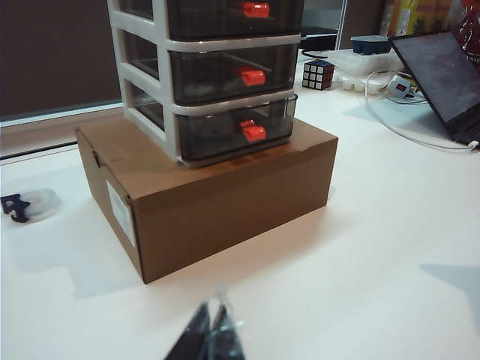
Question: Please report the distance between the fingertips and the brown cardboard box at (174, 215). No need to be exact.
Answer: 0.20 m.

Question: Left or right of the claw is the drawer at (212, 135)?
Answer: Left.

Question: Compute the distance along the gripper's forward axis from the finger tips to the drawer at (212, 135). No need to be exact.
Answer: 0.22 m.

